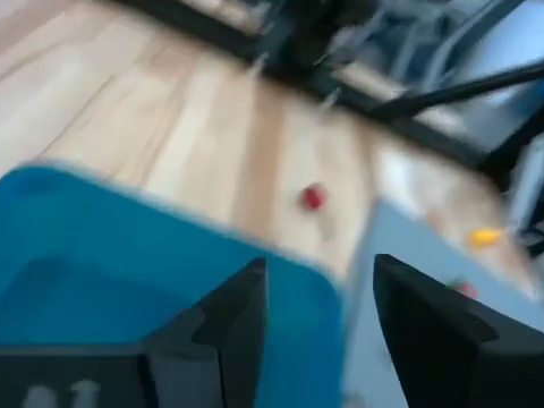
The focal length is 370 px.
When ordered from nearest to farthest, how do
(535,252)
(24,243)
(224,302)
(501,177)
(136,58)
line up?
1. (224,302)
2. (24,243)
3. (136,58)
4. (501,177)
5. (535,252)

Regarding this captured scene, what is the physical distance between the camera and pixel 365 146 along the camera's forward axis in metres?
0.492

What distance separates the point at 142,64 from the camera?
1.300 feet

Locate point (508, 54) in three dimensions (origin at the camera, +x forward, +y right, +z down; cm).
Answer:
(370.5, 246.0, -155.3)

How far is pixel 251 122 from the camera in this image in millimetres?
412

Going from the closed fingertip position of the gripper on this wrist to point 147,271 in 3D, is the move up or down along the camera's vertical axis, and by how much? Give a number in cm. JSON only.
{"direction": "down", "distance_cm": 2.3}

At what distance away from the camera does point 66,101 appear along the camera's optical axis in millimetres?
315

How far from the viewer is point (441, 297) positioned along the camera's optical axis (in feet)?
0.244

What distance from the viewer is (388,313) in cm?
9.2

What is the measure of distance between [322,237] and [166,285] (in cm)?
15.4

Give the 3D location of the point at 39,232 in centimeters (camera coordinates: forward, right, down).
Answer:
(21.0, -13.1, 1.6)

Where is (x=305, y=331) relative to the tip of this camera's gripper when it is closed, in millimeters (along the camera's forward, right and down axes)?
(120, 7, 60)

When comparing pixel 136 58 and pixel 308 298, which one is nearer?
pixel 308 298

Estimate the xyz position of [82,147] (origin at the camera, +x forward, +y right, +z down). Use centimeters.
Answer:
(29.1, -14.8, -4.4)

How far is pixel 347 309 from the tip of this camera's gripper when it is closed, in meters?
0.200

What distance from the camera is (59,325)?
204 millimetres

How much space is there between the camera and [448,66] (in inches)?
78.28

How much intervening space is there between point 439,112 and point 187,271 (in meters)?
0.603

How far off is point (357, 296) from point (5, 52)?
36.6 centimetres

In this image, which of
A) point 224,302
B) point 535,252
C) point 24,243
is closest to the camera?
point 224,302

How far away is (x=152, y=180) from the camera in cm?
29.9

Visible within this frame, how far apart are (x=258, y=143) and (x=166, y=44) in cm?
17.5

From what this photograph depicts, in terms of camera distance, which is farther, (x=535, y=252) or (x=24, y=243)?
(x=535, y=252)

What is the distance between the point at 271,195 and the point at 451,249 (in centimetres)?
22.3

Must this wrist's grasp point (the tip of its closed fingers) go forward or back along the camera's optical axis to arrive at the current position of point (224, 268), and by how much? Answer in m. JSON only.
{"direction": "forward", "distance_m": 0.116}

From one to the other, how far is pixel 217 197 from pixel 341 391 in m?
0.187

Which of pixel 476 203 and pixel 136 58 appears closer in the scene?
pixel 136 58
